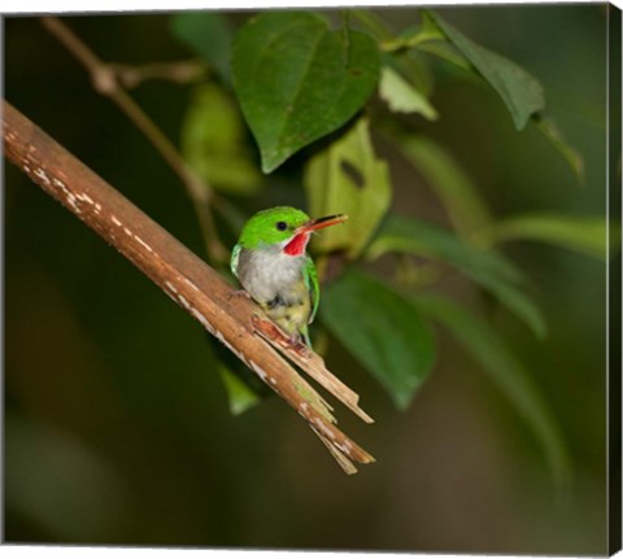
The camera is separated from the green heart-shaped leaf @ (299, 79) by 771 mm.
The camera is separated from the thin twig @ (148, 129) by 886 mm.
The camera is separated from the small green bird @ (280, 266) by 740 mm.
The camera is separated from the dark green leaf @ (502, 375) by 894 mm.
The camera is separated from the surface at (426, 302) by 905 mm.
The camera is separated from the surface at (366, 217) by 834 mm.
The green heart-shaped leaf @ (299, 79) lies at a distance from the dark green leaf @ (502, 375) of about 209 mm.
The small green bird @ (280, 266) and the surface at (158, 273) sit about 58 mm from each other.
